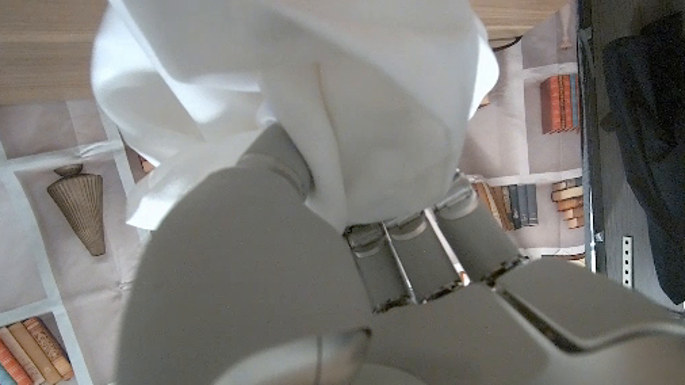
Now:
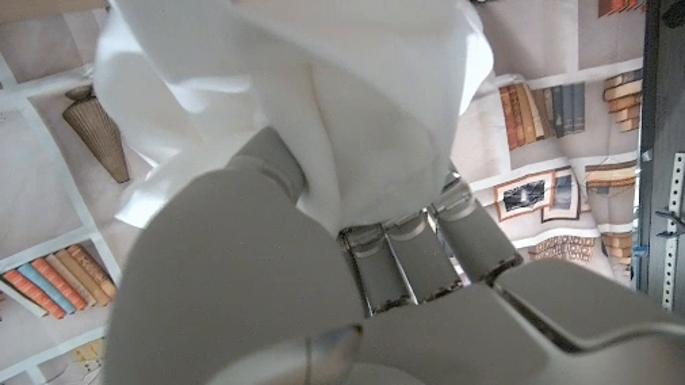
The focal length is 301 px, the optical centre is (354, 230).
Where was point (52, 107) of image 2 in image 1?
[37, 181]
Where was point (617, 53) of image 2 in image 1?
[560, 164]
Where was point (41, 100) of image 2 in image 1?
[28, 175]
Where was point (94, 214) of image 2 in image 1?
[60, 286]
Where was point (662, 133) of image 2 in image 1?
[610, 218]
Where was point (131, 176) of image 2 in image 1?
[108, 250]
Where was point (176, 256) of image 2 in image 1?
moved
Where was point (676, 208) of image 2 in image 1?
[629, 286]
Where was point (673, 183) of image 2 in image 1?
[624, 263]
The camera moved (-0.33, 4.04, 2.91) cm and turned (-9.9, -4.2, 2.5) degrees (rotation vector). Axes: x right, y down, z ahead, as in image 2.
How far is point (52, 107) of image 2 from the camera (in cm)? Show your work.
Match in image 1: (37, 181)
Lens distortion: small, but non-square pixels can throw off triangulation
Estimated depth: about 46.1 cm
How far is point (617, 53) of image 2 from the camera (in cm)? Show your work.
Match in image 1: (560, 164)
Lens distortion: small, but non-square pixels can throw off triangulation
Estimated depth: about 56.5 cm
